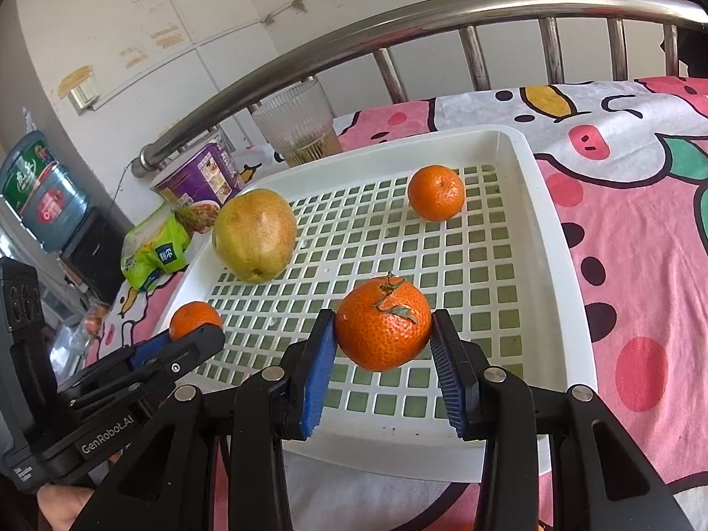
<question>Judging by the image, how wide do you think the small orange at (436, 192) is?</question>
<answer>40 millimetres</answer>
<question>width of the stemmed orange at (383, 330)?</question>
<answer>37 millimetres</answer>
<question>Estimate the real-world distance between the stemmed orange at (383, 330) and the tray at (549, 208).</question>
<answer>121 millimetres</answer>
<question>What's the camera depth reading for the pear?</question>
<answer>200 millimetres</answer>
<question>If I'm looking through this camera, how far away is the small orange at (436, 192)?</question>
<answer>190 millimetres</answer>
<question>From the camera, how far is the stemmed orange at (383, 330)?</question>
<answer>99 millimetres</answer>
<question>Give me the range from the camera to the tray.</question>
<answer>153 millimetres</answer>
